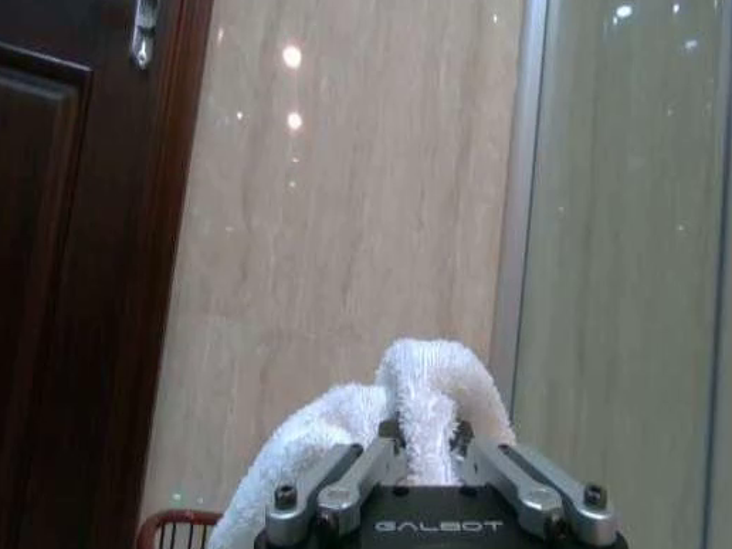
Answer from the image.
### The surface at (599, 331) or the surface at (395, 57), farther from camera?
the surface at (395, 57)

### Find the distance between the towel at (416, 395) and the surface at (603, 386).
about 0.418 m

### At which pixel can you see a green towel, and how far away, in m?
I can't answer that: there isn't a green towel in the photo.

